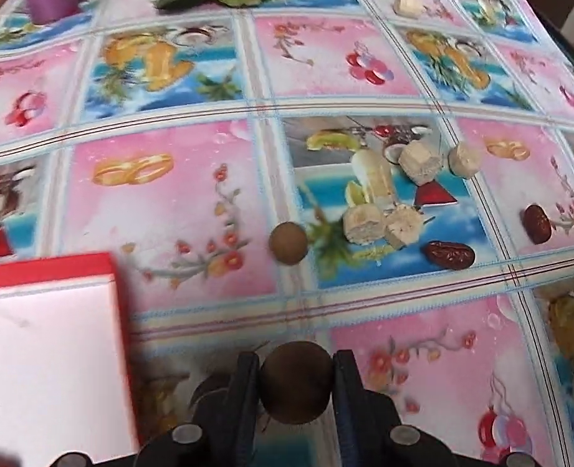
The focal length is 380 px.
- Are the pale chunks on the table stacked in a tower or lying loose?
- Lying loose
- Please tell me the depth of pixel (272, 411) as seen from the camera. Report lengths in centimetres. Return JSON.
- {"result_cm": 11}
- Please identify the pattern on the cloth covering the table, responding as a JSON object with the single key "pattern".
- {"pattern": "pink and blue squares with printed fruit"}
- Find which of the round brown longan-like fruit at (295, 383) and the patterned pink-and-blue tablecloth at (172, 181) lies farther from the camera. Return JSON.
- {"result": "patterned pink-and-blue tablecloth"}
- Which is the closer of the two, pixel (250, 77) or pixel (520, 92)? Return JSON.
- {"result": "pixel (250, 77)"}
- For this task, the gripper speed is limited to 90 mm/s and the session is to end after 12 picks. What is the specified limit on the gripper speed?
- 90 mm/s
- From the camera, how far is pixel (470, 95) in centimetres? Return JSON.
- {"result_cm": 31}
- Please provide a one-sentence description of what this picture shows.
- Dark gripper fingers are positioned around a round brown object above a colorful tablecloth, on which pale chunks and small brown items lie near a white object with a red edge.
